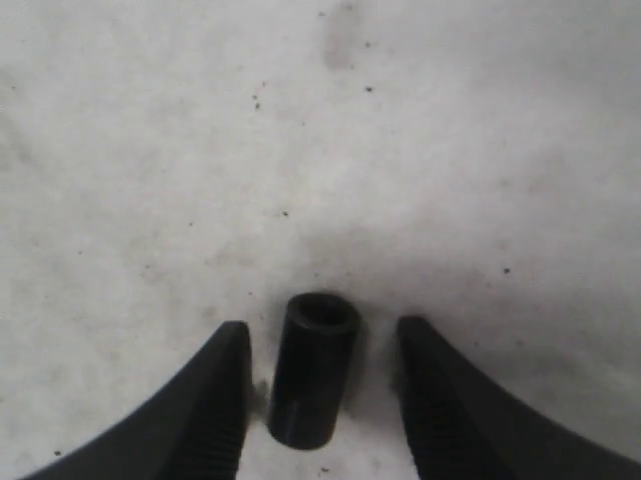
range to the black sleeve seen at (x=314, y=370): 0.117 m
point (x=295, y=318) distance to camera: 0.115 m
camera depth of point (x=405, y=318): 0.115 m
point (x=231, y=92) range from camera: 0.118 m
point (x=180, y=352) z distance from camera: 0.144 m
